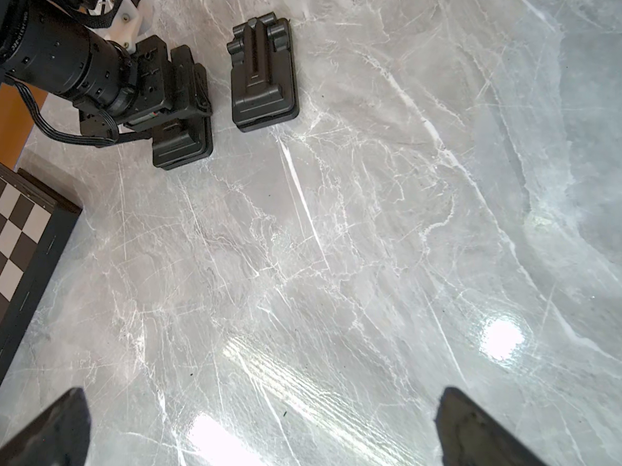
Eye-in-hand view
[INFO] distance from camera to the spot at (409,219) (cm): 32.1
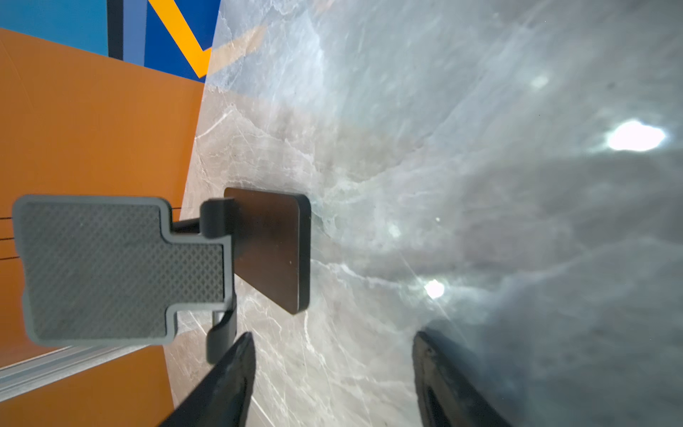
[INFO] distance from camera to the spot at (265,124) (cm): 18.0
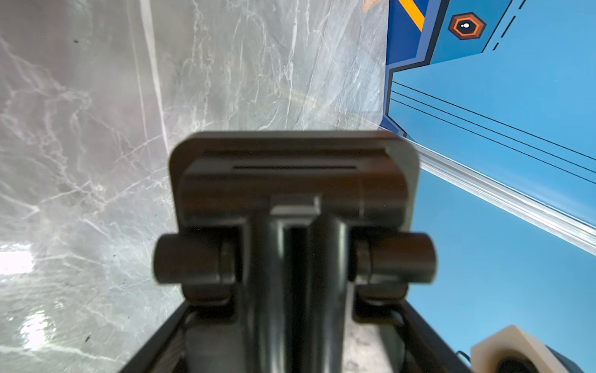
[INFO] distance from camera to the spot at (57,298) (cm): 14.9
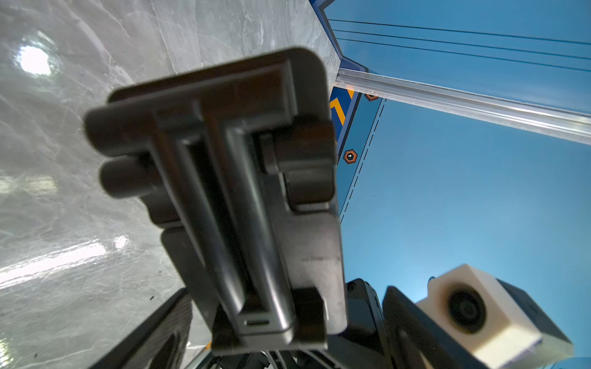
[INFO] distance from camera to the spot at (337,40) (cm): 48.5
